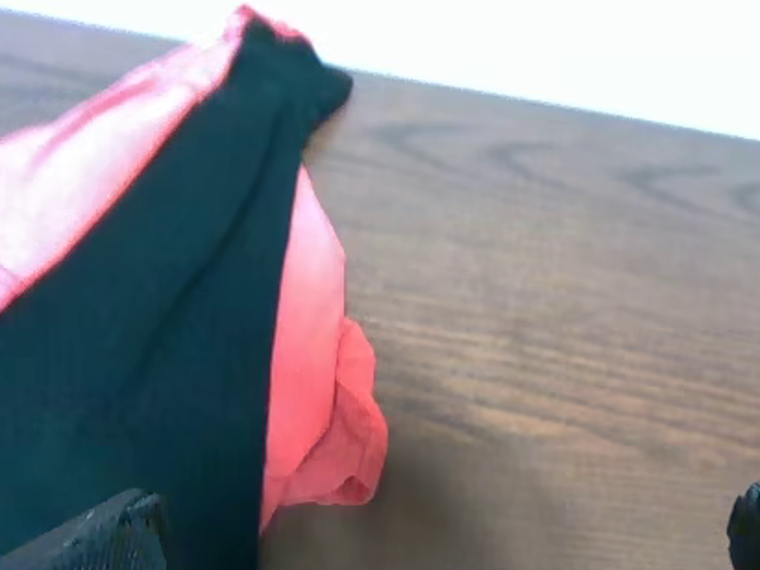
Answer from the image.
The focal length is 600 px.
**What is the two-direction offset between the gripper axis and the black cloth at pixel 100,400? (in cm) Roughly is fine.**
14 cm to the left and 7 cm down

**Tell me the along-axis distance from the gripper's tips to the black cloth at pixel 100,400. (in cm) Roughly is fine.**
Approx. 13 cm

